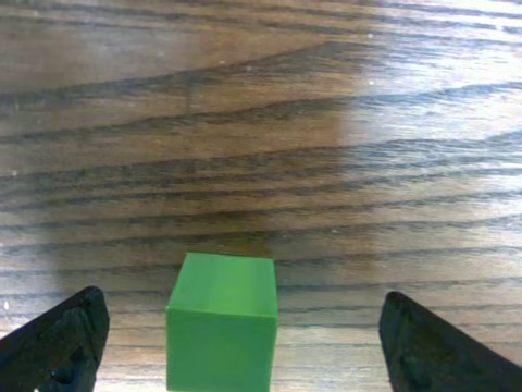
Measured from the camera, the green cube at (x=223, y=322) is 82 mm away.
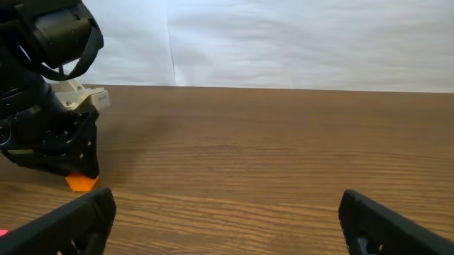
Measured from the camera, the orange cube at (x=81, y=181) is 321 mm away.
